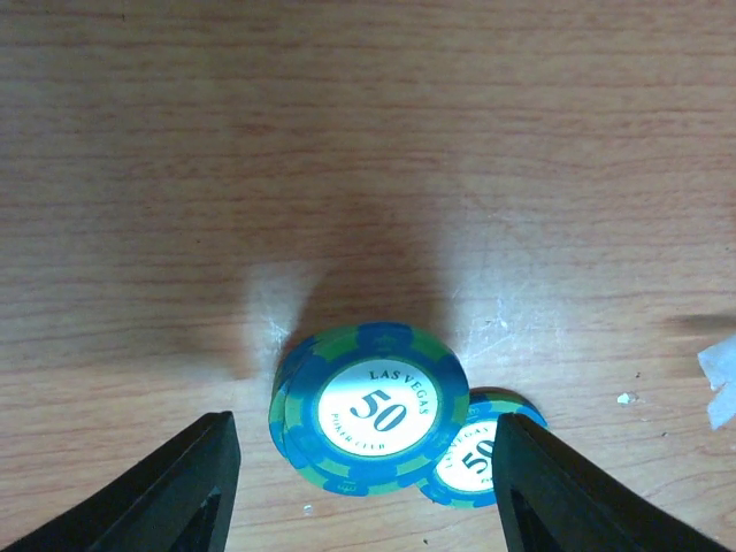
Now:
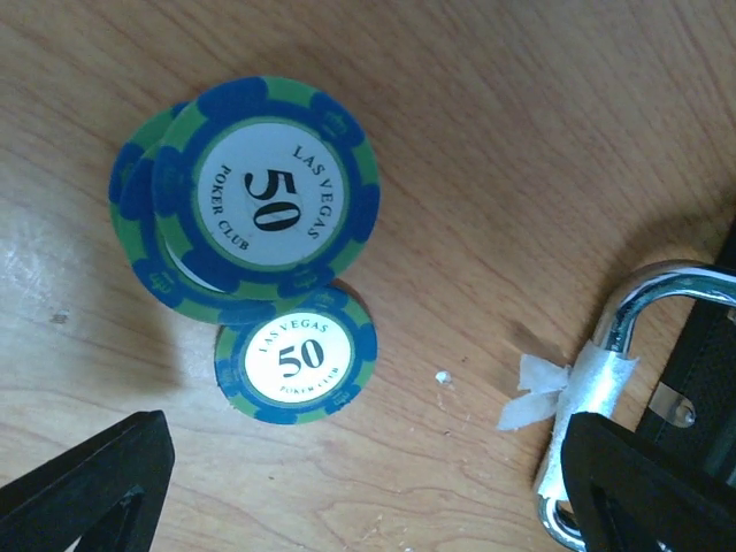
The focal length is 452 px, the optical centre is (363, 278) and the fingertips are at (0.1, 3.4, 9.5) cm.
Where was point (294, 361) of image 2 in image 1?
[478, 460]
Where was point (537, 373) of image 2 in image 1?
[727, 362]
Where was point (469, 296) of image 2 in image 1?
[604, 329]
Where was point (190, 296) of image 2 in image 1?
[371, 484]
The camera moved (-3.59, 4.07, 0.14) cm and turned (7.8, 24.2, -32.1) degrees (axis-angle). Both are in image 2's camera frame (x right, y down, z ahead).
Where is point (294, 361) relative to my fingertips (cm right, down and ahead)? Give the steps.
Match in image 1: (478, 460)
Lens distortion: small
Without the rotation = (478, 460) rotated by (-7.8, -24.2, 32.1) degrees = (149, 523)
Shift in y = 523 - 361 = 162 px
Pixels from centre = 523 - 278 = 245 px
Depth = (focal length * move down - pixels from centre * move ahead) / shift = (452 * 4.07 - 245 * 0.14) / 162 = (1839.64 - 34.3) / 162 = 1805.34 / 162 = 11.1 cm
Right of the camera = (x - centre x) * depth / focal length = (294 - 363) * 11.1 / 452 = -1.7 cm
Down from the camera = (y - centre y) * depth / focal length = (361 - 278) * 11.1 / 452 = 2.0 cm
From the fingertips = (right, down, depth) - fingertips = (-1.7, 2.0, 11.1) - (0.1, 3.4, 9.5) = (-1.8, -1.4, 1.6) cm
Between the fingers? no
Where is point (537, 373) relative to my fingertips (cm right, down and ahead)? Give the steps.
Match in image 1: (727, 362)
Lens distortion: small
Without the rotation = (727, 362) rotated by (-7.8, -24.2, 32.1) degrees = (403, 517)
Shift in y = 517 - 373 = 144 px
Pixels from centre = 517 - 278 = 239 px
Depth = (focal length * move down - pixels from centre * move ahead) / shift = (452 * 4.07 - 239 * 0.14) / 144 = (1839.64 - 33.46) / 144 = 1806.18 / 144 = 12.5 cm
Right of the camera = (x - centre x) * depth / focal length = (537 - 363) * 12.5 / 452 = 4.8 cm
Down from the camera = (y - centre y) * depth / focal length = (373 - 278) * 12.5 / 452 = 2.6 cm
From the fingertips = (right, down, depth) - fingertips = (4.8, 2.6, 12.5) - (0.1, 3.4, 9.5) = (4.7, -0.8, 3.0) cm
Between the fingers? no
